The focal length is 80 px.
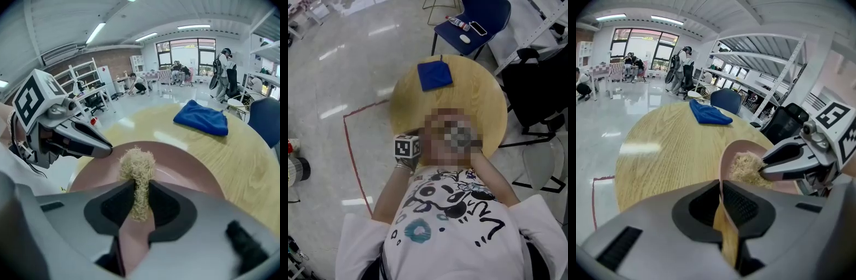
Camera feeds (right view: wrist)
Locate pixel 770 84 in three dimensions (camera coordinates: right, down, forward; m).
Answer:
(2.979, -3.092, 3.541)

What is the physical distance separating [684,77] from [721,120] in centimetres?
259.9

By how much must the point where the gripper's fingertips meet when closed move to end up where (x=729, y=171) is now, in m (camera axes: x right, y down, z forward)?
(0.011, 0.004, 0.034)

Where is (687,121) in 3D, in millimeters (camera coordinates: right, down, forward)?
(-83, -53, 231)

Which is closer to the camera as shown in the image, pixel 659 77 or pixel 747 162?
pixel 747 162

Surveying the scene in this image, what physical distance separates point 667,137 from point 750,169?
172 millimetres

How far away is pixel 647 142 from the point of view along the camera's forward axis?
0.436ft

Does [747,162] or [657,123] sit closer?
[747,162]

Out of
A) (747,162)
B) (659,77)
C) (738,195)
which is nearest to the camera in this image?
(738,195)

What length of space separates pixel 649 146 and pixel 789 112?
1.356m

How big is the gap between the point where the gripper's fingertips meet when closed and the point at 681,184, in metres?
0.066

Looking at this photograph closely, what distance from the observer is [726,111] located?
457 millimetres

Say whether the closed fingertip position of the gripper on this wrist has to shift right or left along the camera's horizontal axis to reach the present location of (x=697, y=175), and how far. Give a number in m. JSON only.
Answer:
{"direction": "left", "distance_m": 0.045}

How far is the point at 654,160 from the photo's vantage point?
0.117m

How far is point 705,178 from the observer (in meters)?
0.134

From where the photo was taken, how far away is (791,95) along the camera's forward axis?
854mm

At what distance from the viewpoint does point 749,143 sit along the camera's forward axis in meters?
0.190

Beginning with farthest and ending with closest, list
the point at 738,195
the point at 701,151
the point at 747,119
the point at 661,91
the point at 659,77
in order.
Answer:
the point at 659,77, the point at 661,91, the point at 747,119, the point at 701,151, the point at 738,195

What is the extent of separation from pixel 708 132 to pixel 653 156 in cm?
15.0

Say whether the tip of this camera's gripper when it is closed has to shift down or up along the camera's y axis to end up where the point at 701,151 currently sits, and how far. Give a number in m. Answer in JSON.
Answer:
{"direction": "up", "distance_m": 0.028}

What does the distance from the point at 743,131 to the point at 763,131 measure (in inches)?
37.65

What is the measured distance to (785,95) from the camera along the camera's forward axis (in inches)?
37.82

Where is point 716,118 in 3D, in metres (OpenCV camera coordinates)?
(0.001, -0.079, 0.297)

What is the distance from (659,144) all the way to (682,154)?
49 mm

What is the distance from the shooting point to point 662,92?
219.2 cm

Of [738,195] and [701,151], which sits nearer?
[738,195]

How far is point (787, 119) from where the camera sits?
0.870m
